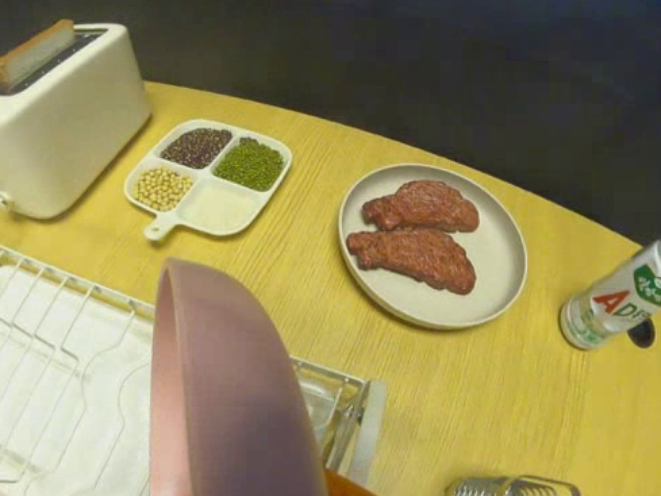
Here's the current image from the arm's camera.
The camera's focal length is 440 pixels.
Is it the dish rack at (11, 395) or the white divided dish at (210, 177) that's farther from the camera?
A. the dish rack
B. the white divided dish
B
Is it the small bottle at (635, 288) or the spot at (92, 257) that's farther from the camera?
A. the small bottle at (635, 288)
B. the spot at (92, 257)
B
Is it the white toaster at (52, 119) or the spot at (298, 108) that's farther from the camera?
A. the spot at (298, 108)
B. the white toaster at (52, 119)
A
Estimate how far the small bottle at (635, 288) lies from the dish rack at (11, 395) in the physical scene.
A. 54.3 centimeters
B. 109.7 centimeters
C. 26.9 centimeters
A
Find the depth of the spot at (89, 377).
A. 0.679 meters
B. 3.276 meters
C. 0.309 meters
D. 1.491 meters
C
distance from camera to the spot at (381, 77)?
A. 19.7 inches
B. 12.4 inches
A
